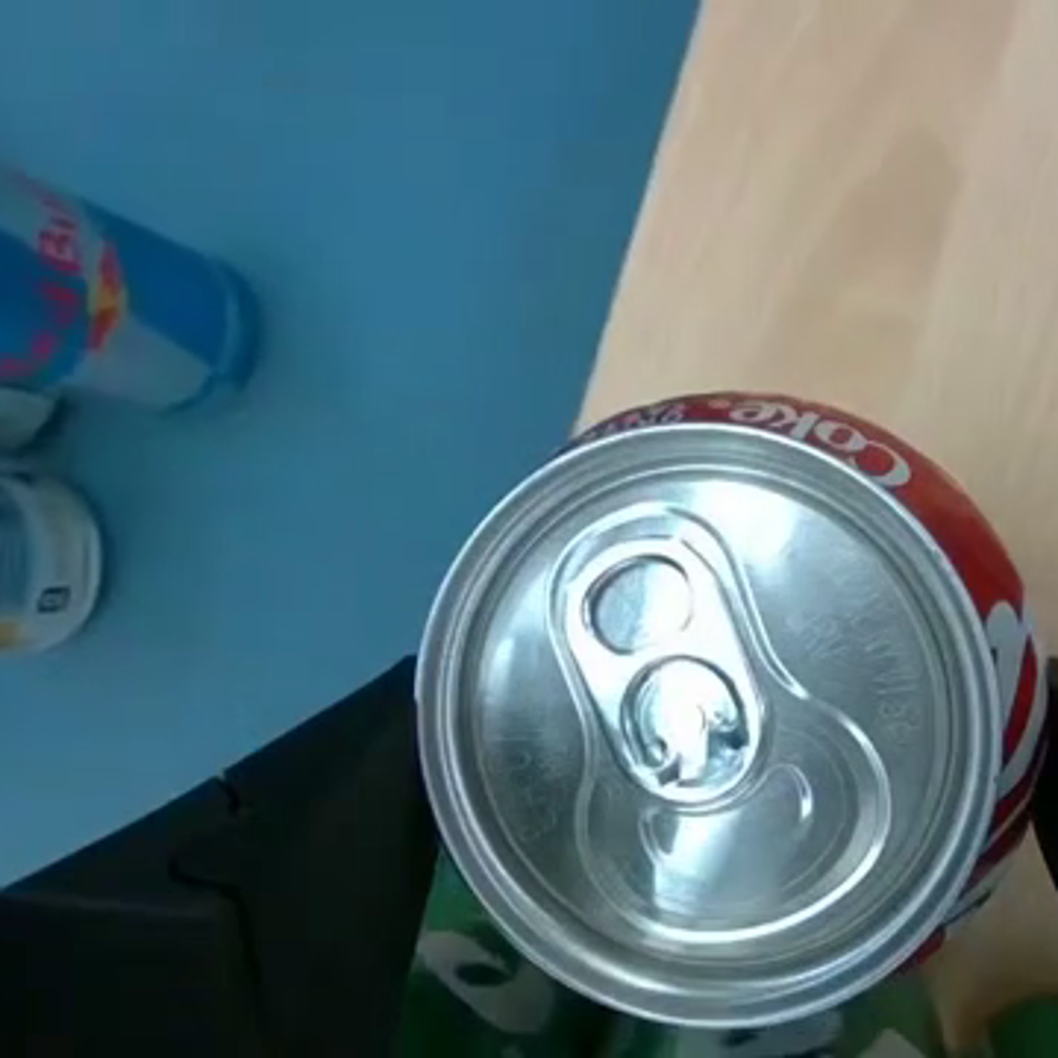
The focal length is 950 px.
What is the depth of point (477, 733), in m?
0.09
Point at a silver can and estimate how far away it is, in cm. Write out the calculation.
Position in the image: (706, 686)
Endpoints: (426, 782), (988, 670)
Size in pixels = sqrt((988 - 426)^2 + (782 - 670)^2) = 573 px
Actual size: about 5.2 cm
Depth = focal length * actual size / size in pixels = 950 * 5.2 / 573 = 8.6 cm
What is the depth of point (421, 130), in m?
0.28
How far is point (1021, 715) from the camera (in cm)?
8.6
